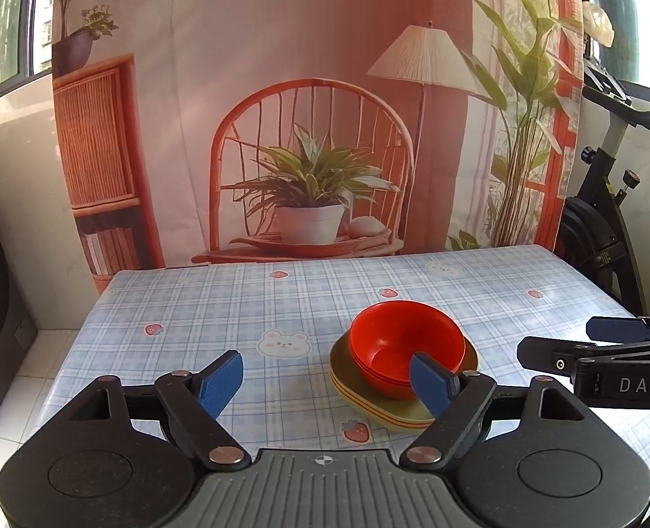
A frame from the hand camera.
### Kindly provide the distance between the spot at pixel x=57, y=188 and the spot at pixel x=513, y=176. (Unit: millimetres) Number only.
1280

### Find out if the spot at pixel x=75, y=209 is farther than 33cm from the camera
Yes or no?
Yes

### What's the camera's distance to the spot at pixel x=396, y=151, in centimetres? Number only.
60.4

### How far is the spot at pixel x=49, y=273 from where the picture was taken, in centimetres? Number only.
92.4

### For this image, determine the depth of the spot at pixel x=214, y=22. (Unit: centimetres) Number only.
42.1

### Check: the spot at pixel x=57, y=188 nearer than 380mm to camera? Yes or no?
No

